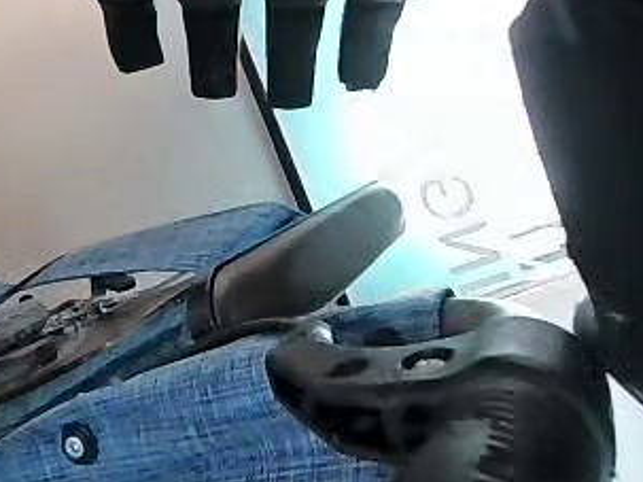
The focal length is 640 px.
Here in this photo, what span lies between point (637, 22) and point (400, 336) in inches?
5.26

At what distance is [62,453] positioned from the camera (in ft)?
0.806

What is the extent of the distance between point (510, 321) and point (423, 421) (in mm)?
23

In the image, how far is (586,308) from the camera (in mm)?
91

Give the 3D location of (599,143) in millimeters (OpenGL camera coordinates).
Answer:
(26, 9, -63)

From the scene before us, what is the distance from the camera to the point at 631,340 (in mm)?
75

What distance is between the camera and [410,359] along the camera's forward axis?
0.120 meters

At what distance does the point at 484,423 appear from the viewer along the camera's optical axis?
0.087 metres

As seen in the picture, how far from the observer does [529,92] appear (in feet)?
0.215

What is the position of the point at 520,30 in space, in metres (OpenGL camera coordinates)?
(0.019, 0.021, -0.063)

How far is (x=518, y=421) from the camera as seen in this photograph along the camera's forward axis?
0.286ft

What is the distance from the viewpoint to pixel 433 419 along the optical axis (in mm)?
106

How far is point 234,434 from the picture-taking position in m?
0.210

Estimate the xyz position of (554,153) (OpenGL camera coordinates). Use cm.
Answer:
(2.4, 0.9, -6.8)
